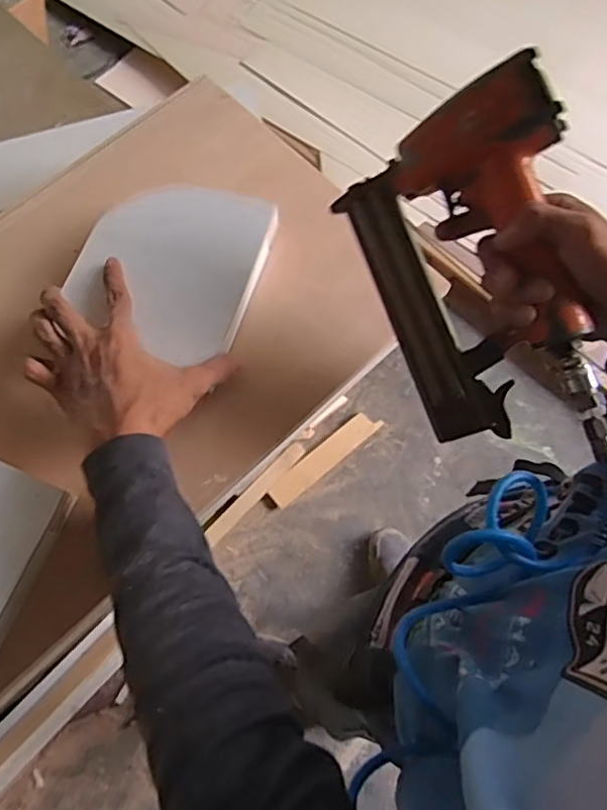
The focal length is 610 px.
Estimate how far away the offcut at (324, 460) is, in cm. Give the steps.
Endpoints: (270, 503), (370, 419)
True size: about 31.3 cm
Size in pixels = sqrt((370 - 270)^2 + (503 - 419)^2) = 131 px
Distance = focal length * true size / size in pixels = 610 * 31.3 / 131 = 145.7 cm
